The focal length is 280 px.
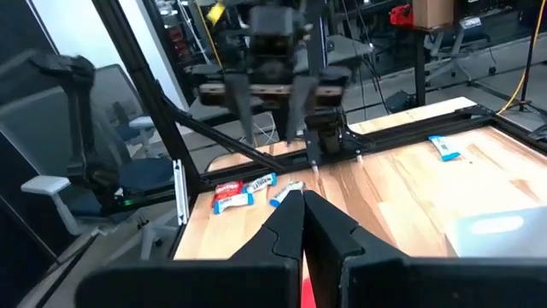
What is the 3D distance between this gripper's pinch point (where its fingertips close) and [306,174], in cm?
55.9

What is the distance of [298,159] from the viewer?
699mm

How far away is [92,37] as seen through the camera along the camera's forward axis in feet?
8.19

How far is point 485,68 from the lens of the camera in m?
3.00

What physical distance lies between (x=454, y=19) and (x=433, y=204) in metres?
2.07

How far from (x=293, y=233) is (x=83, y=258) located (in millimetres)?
2510

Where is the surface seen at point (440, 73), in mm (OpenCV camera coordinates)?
(1772, -887, 3013)

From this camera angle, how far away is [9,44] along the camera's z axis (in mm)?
1739

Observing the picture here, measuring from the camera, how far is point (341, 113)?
0.63 metres

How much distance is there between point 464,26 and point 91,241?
324.6 cm

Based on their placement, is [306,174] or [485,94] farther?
[485,94]

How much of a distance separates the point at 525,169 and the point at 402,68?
11.398ft

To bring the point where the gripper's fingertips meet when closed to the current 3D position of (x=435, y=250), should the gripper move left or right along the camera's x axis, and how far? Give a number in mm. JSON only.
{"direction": "right", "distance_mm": 219}

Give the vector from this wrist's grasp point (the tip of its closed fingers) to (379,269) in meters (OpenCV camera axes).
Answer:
(0.005, 0.000, -0.066)

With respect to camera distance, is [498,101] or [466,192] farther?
[498,101]

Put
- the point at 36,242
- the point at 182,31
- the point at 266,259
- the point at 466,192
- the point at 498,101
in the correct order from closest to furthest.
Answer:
the point at 266,259, the point at 466,192, the point at 36,242, the point at 498,101, the point at 182,31

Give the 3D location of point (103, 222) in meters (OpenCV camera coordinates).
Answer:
(-0.937, 0.368, 1.470)

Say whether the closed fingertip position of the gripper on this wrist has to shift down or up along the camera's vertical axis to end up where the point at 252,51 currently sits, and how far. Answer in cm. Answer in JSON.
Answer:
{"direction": "up", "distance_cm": 13.5}

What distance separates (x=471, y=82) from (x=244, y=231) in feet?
10.35

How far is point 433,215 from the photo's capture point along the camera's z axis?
1.506 feet

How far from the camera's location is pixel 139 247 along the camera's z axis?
1852 mm

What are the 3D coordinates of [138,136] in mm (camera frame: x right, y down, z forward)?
(-1388, -174, 2718)

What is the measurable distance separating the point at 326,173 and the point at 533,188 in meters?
0.36

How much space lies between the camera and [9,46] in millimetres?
1737

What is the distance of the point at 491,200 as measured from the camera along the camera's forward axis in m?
0.45

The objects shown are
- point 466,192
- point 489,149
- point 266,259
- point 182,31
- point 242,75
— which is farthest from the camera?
point 182,31

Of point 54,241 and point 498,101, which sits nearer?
point 54,241
